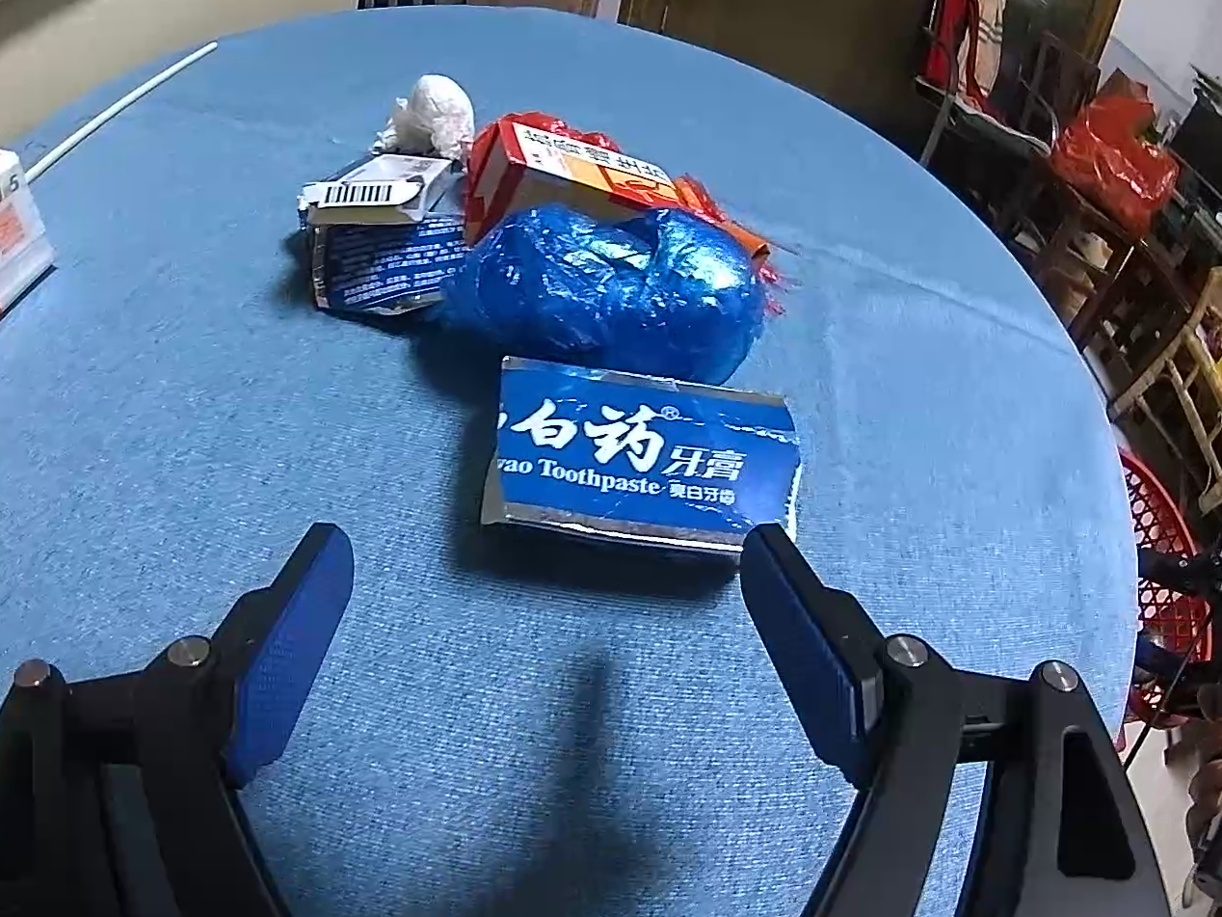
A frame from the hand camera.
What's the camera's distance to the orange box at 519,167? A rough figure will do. About 20 cm from the camera.
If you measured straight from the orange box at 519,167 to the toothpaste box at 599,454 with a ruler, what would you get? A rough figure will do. It's about 11 cm.
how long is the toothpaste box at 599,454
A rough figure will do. I'd say 8 cm.
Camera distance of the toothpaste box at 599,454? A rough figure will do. Approximately 15 cm.
